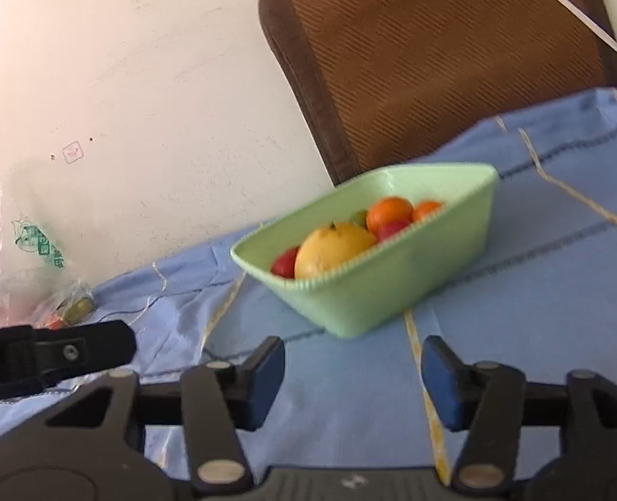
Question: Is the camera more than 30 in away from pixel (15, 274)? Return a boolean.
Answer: false

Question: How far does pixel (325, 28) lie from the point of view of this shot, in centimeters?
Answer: Approximately 42.8 cm.

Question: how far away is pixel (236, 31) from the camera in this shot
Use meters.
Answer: That's 0.463 m.

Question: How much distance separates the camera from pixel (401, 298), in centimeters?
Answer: Close to 26.6 cm.

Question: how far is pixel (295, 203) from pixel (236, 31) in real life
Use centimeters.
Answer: About 22.3 cm, straight-line.

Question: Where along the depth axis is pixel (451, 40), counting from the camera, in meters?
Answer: 0.422 m, roughly.

